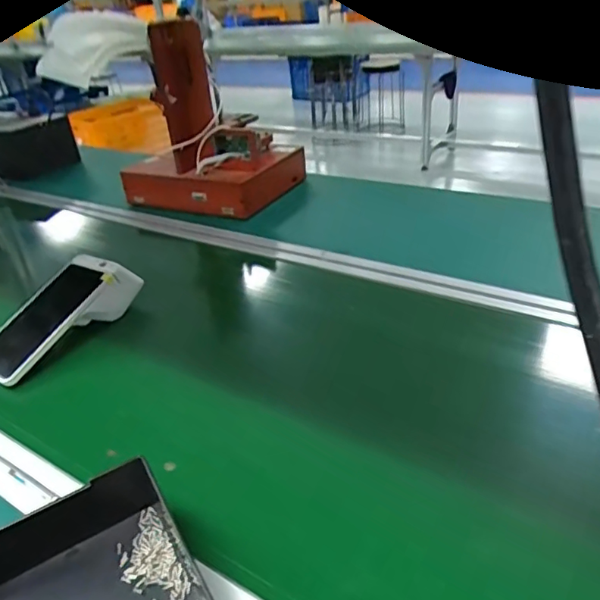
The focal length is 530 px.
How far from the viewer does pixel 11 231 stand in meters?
1.345

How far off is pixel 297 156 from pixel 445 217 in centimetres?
31.1

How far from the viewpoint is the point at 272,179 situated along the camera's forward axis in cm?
94.5

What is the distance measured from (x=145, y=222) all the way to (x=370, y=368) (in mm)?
533

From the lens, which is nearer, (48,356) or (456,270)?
(48,356)

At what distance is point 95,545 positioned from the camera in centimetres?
38.5

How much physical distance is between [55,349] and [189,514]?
0.303 meters

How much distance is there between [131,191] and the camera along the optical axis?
99.1 centimetres

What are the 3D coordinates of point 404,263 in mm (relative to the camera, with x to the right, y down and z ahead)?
(204, -72, 1044)

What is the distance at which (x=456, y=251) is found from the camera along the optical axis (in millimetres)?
1043

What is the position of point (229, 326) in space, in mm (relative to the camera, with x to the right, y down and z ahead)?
(-127, 49, 966)

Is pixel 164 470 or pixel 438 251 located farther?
pixel 438 251

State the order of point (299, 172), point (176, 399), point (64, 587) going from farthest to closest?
point (299, 172) > point (176, 399) > point (64, 587)

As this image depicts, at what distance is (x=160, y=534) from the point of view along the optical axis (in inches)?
15.26

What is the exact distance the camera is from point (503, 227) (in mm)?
1024

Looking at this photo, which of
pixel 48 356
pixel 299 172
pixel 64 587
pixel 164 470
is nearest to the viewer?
pixel 64 587

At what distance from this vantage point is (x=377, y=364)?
110.9 centimetres

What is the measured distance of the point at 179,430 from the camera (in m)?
0.509

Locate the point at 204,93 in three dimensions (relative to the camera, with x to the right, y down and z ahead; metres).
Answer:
(-0.164, -0.354, 0.913)

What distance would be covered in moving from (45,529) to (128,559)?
6.1 cm

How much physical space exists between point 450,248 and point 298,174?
0.329m

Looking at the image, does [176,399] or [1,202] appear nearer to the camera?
[176,399]

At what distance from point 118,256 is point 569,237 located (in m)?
0.901
